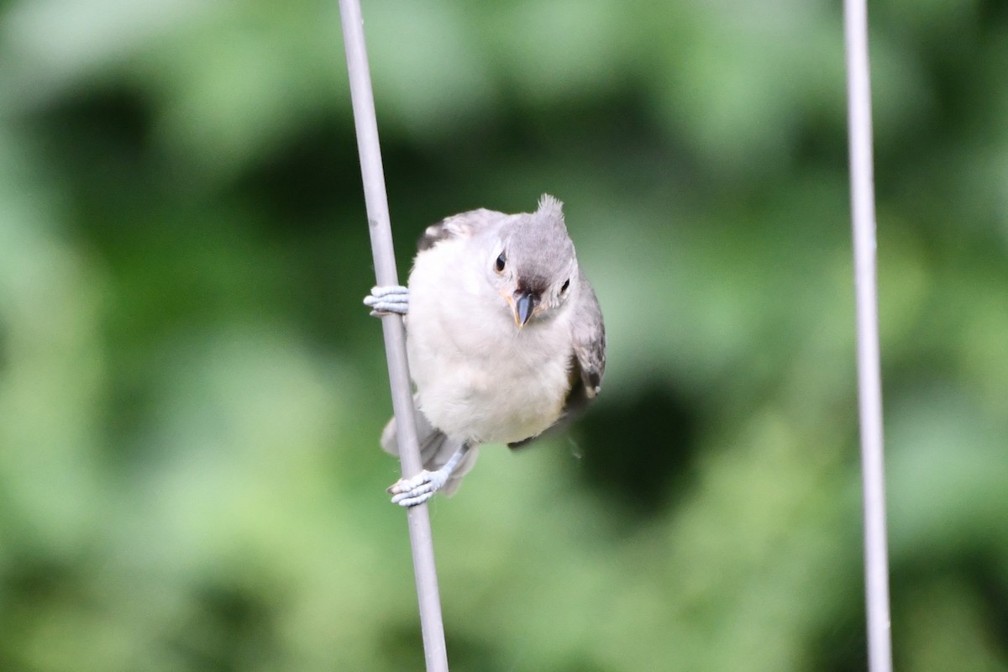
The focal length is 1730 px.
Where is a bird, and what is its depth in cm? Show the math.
Position in the image: (490, 339)
Endpoints: (443, 490), (543, 195)
Apparent span = sqrt((543 - 443)^2 + (490 - 195)^2) = 311 px
Real span ≈ 7.8 cm
Depth = focal length * real span / apparent span = 1730 * 7.8 / 311 = 43.4 cm
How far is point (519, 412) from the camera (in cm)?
43.2
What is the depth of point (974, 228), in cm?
54.1
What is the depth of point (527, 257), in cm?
41.7
